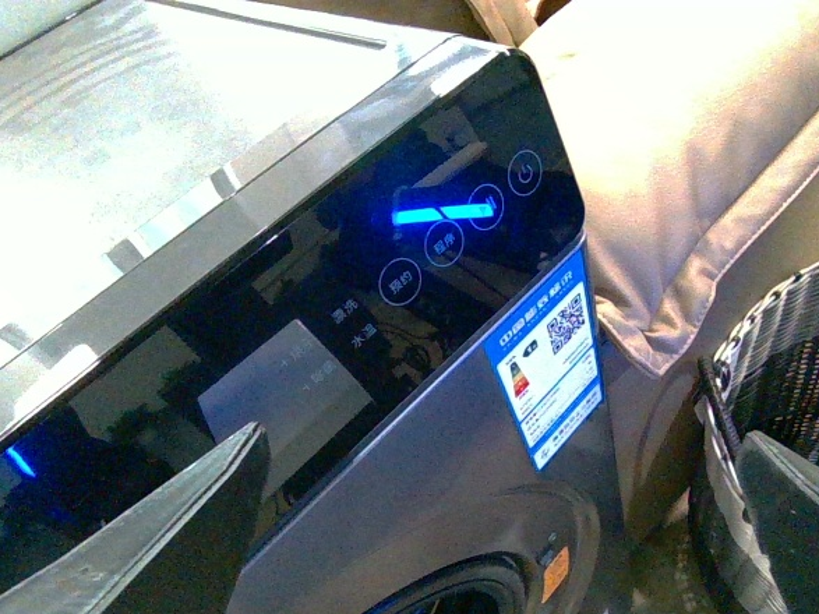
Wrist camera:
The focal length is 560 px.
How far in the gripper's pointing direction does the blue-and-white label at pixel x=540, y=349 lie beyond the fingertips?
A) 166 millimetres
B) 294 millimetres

A

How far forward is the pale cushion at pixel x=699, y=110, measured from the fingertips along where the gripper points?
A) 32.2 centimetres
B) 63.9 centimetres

A

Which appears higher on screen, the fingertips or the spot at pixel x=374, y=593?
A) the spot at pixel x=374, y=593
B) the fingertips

B

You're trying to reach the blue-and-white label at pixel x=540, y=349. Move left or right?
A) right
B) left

A

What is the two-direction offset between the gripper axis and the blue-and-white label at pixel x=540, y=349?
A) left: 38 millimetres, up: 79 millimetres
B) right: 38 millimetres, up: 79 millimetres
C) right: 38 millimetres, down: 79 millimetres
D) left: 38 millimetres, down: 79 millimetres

C

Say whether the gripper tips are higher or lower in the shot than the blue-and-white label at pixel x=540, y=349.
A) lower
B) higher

A

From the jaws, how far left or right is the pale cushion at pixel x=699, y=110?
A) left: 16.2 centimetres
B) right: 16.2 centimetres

B

